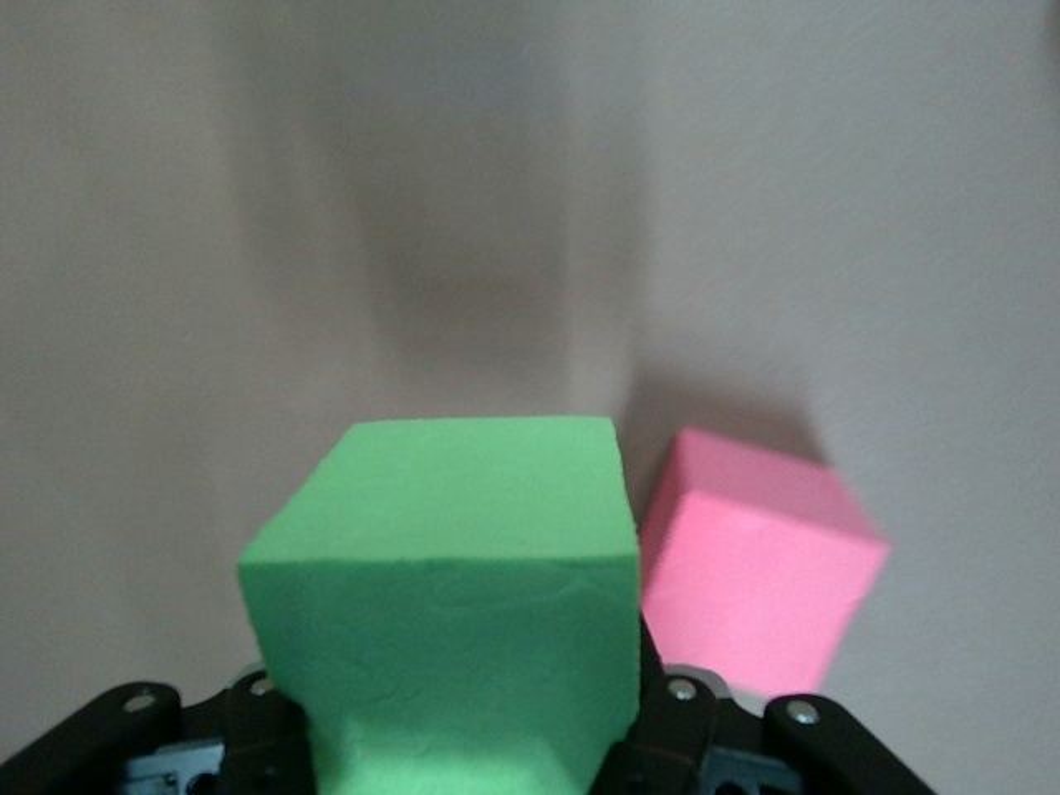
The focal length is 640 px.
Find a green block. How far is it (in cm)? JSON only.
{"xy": [443, 588], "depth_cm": 9.2}
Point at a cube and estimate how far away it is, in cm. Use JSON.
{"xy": [764, 555], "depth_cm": 18.9}
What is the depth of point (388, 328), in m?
0.247
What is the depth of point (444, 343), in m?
0.245
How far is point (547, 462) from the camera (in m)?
0.120
